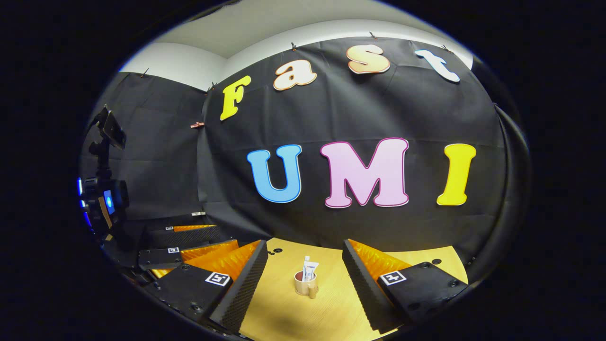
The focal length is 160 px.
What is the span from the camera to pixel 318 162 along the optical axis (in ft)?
2.065

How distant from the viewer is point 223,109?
0.808 meters

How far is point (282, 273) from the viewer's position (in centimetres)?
54.9

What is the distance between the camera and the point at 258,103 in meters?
0.708

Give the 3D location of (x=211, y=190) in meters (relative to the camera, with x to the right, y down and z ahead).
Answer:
(-0.614, 0.115, 0.877)

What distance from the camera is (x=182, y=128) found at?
2.324 ft

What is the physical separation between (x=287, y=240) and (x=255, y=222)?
0.783ft

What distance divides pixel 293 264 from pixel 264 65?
127.8cm

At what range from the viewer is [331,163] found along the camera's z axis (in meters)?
0.605

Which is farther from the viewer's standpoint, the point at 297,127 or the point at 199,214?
the point at 199,214

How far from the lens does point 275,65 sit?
25.81 inches

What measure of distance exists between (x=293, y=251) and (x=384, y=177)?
64.5 cm

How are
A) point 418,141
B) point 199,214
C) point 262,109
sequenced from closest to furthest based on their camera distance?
point 418,141, point 262,109, point 199,214

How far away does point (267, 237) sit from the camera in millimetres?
909

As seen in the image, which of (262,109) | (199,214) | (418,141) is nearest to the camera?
(418,141)

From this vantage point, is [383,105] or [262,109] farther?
[262,109]

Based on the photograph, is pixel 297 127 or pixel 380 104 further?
pixel 297 127

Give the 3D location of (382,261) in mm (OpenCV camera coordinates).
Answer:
(60, 74, 86)

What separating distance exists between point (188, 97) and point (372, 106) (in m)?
1.144

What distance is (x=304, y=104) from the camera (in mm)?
621

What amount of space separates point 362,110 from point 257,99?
1.796ft

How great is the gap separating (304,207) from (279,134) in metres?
0.410

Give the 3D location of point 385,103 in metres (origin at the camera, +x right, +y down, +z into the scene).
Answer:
(0.327, -0.320, 0.479)
